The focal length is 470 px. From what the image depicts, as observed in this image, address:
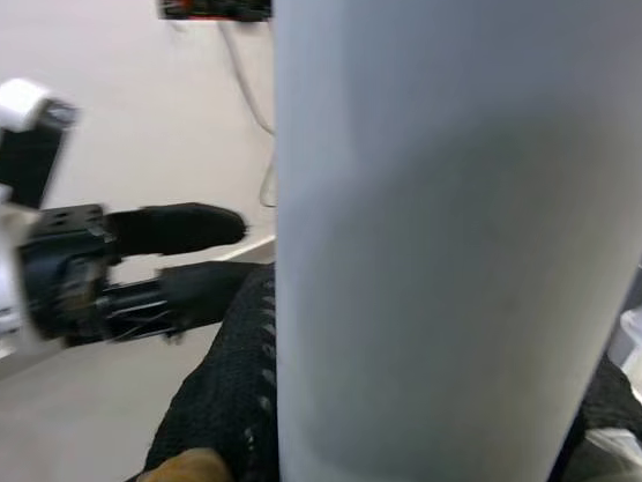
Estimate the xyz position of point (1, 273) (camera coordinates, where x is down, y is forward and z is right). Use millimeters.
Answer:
(12, 171, -115)

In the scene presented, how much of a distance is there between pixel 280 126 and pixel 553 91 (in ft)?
0.116

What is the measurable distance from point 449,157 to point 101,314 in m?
0.165

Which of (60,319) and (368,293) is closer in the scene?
(368,293)

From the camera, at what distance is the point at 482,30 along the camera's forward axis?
0.154ft

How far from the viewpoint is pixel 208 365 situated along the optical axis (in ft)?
0.229

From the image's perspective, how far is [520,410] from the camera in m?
0.062

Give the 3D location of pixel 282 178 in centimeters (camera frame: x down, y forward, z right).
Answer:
(-0.9, 6.7, -0.5)

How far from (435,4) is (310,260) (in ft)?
0.109

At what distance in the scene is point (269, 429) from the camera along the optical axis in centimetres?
6.2

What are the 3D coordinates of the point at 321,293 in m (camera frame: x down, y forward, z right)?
(0.007, 0.061, 0.000)

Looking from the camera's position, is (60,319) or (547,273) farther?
(60,319)

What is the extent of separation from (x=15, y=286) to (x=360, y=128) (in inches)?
6.59

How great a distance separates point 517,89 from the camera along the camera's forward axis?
0.154ft

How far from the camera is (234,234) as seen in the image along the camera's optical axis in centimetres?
24.6

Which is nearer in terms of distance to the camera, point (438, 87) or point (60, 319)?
point (438, 87)

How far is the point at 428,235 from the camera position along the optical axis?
0.053m

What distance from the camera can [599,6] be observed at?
0.048 metres

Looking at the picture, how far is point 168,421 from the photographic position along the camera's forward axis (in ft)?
0.217

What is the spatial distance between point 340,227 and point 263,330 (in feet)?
0.082
